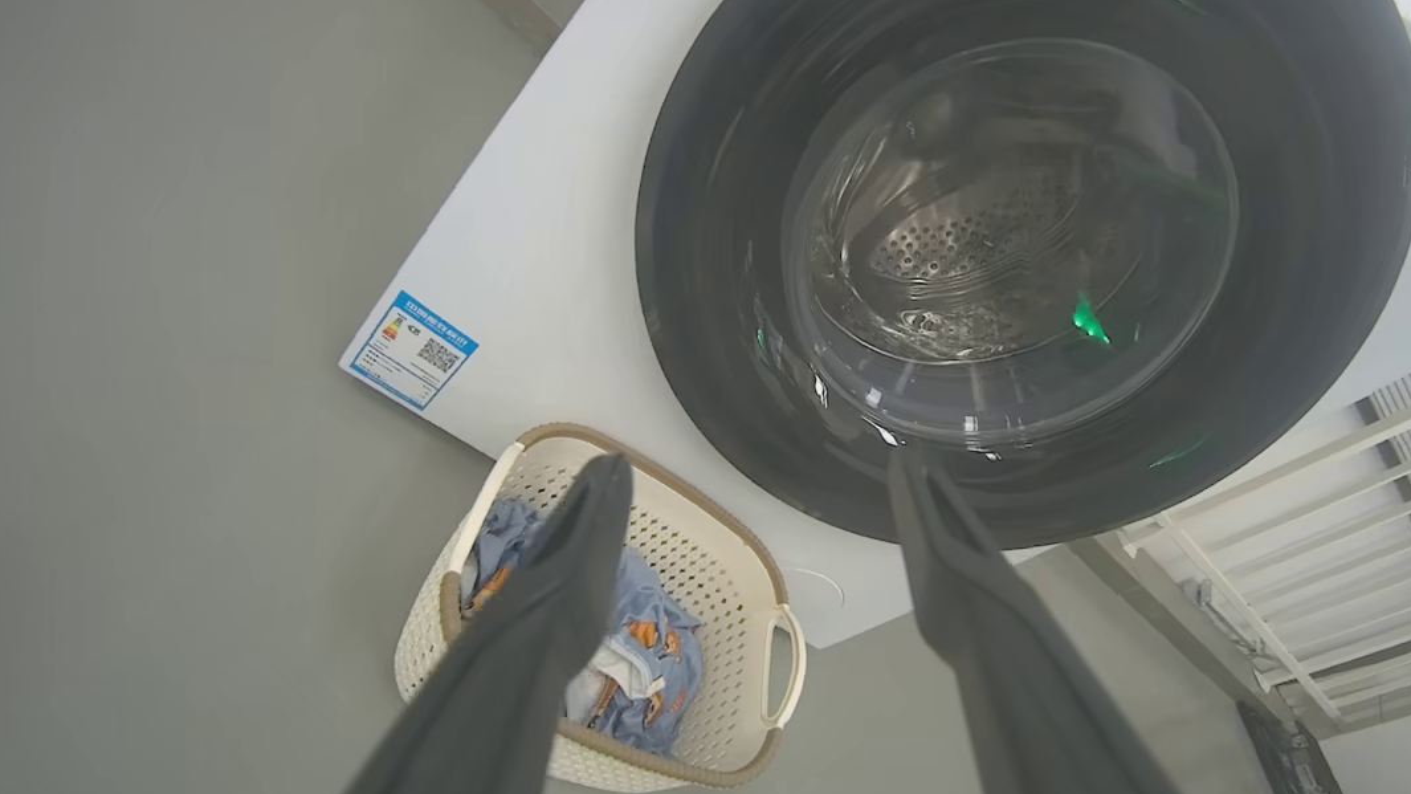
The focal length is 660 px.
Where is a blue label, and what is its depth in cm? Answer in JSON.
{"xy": [410, 349], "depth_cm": 50.8}
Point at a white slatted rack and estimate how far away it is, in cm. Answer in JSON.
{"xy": [1390, 526], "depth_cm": 154.1}
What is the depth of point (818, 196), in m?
0.433
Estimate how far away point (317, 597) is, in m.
0.441
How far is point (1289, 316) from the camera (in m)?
0.422
